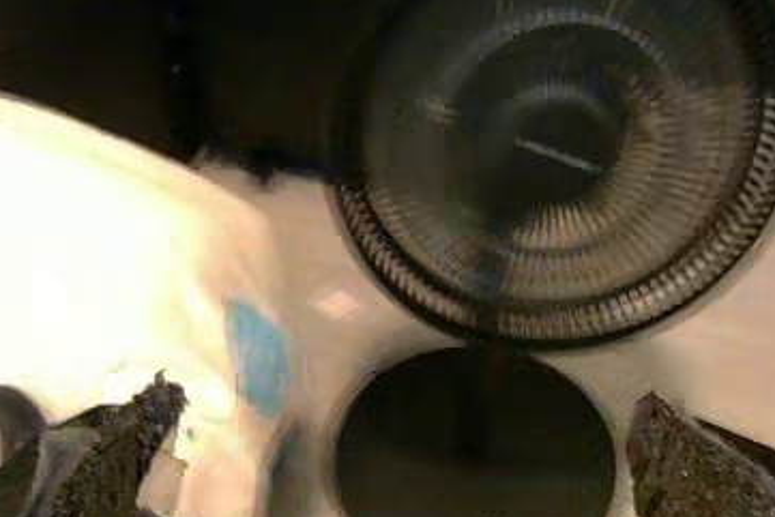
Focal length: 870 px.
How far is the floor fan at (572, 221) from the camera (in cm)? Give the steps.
Actual size ≈ 31.5 cm
Endpoints: (339, 95), (705, 293)
Size in pixels = sqrt((705 - 339)^2 + (293 - 95)^2) = 416 px
Depth = focal length * actual size / size in pixels = 870 * 31.5 / 416 = 65.9 cm
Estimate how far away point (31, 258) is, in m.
0.622
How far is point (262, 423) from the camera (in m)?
0.645
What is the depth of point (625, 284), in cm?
68.7
